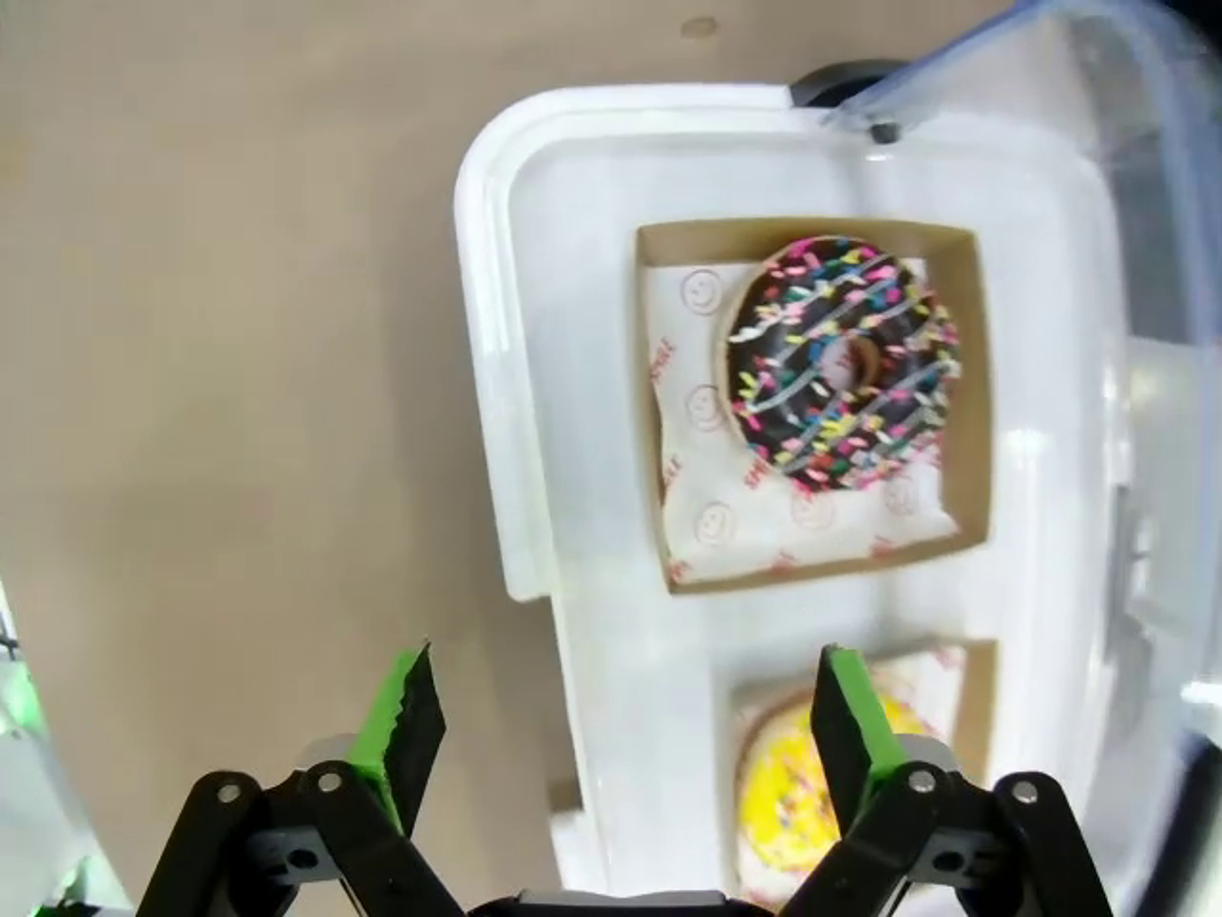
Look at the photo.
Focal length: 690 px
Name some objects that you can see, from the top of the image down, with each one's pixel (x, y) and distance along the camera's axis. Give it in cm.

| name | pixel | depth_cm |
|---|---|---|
| white plastic bin | [1079, 142] | 25.0 |
| brown cardboard tray | [949, 255] | 24.7 |
| chocolate sprinkled donut | [814, 293] | 22.6 |
| brown cardboard tray | [753, 703] | 26.5 |
| yellow frosted donut | [785, 818] | 25.9 |

